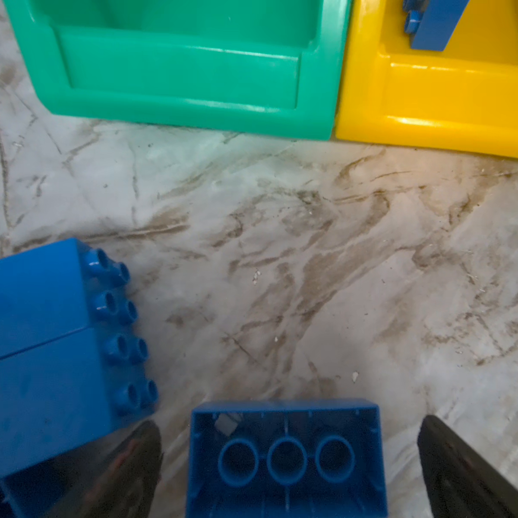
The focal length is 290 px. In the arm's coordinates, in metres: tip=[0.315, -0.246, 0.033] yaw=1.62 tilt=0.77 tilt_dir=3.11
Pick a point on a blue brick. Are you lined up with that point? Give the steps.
Blue brick: pixel (289, 459)
Spot straight below the gripper: (288, 433)
Error right in the picture ≈ 0.000 m
Error up in the picture ≈ -0.007 m
Picture right, in the arm's axes = (cos(yaw), sin(yaw)) = (cos(1.62), sin(1.62)) = (-0.049, 0.999)
Picture up, in the arm's axes = (-sin(yaw), cos(yaw)) = (-0.999, -0.049)
Move = error right * picture right + error up * picture up = 0.000 * (-0.049, 0.999) + (-0.007) * (-0.999, -0.049) = (0.007, 0.000) m
Target = tip + move = (0.315, -0.246) + (0.007, 0.000) = (0.322, -0.246) m
Length of the move = sqrt(0.007^2 + 0.000^2) = 0.007 m
Lined up (within 0.02 m)? 0.007 < 0.02, so yes
